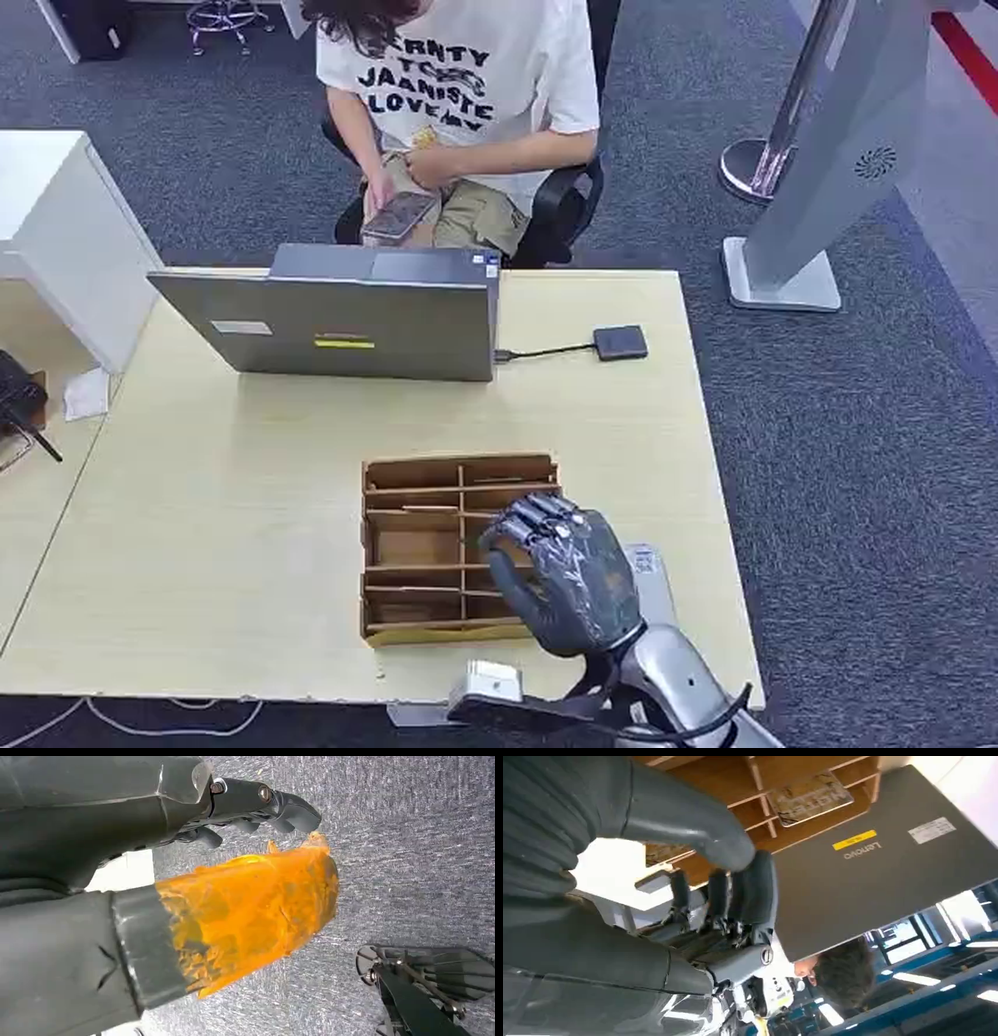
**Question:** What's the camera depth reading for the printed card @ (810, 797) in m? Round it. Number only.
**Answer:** 0.19

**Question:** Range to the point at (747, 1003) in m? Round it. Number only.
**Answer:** 2.11

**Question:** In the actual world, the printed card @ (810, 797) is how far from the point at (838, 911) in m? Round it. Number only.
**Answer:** 0.22

